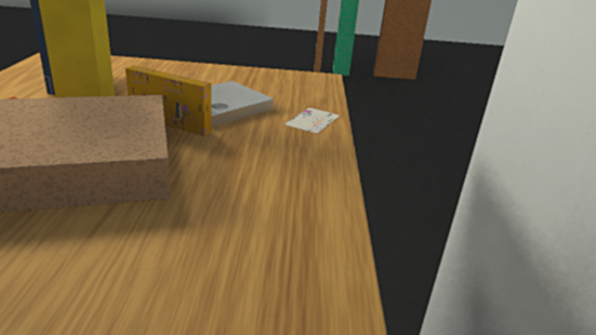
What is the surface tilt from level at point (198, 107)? 90°
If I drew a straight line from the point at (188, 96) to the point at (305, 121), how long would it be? 183 mm
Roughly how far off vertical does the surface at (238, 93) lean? 90°
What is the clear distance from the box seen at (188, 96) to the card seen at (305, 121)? 112 mm
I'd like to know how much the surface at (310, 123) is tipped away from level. 0°
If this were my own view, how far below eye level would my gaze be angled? 28°
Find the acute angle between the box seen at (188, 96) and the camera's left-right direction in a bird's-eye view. 24°
